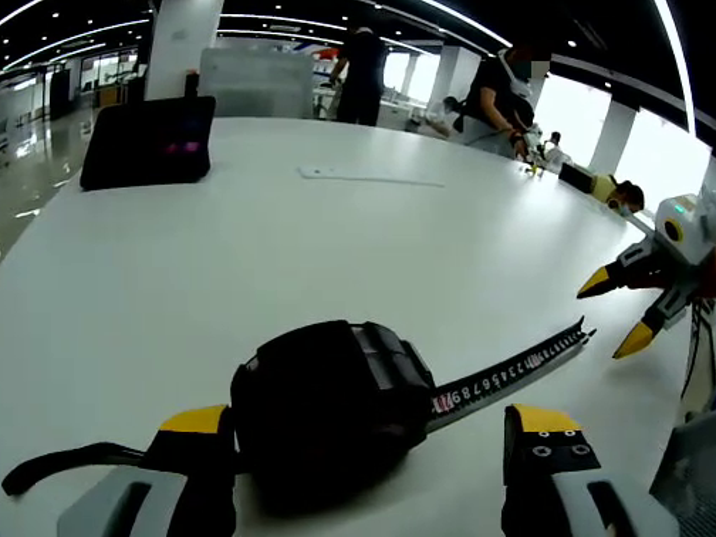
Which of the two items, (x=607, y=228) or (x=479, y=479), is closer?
(x=479, y=479)

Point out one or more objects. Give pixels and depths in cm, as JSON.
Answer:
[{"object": "case", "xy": [333, 402], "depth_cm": 9.0}]

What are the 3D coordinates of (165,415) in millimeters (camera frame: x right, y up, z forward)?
(-118, -87, 139)

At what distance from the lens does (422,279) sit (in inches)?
12.07

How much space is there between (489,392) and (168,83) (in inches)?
219.37

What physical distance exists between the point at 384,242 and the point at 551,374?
0.769 feet

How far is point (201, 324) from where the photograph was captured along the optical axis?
0.667 ft

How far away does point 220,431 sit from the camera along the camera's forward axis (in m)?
0.085

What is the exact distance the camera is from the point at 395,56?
18.428ft

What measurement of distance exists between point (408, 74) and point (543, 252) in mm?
6815

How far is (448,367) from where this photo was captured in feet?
0.707

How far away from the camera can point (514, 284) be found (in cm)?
33.5

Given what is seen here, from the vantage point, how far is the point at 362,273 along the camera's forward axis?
296 millimetres

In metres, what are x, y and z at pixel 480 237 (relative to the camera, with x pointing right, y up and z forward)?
(0.184, 0.047, 0.426)

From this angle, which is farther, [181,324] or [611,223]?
[611,223]

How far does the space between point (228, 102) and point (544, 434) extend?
1.201m

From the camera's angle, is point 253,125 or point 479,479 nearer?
point 479,479

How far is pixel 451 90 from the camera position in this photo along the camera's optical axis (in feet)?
16.768
